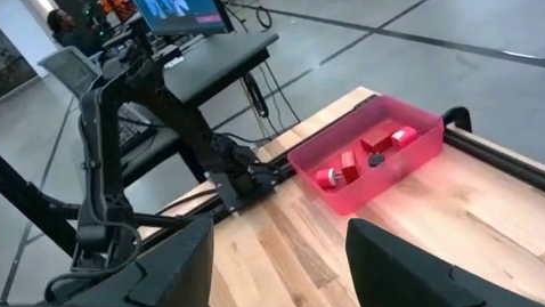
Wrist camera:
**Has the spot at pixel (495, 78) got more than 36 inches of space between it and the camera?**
Yes

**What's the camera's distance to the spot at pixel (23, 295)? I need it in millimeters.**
2409 millimeters

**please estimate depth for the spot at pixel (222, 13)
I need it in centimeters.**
94.8 centimeters

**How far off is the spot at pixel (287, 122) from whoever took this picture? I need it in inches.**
107.7 inches

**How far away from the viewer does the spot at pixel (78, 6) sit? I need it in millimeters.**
4203 millimeters

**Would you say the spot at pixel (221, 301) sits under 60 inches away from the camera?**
Yes

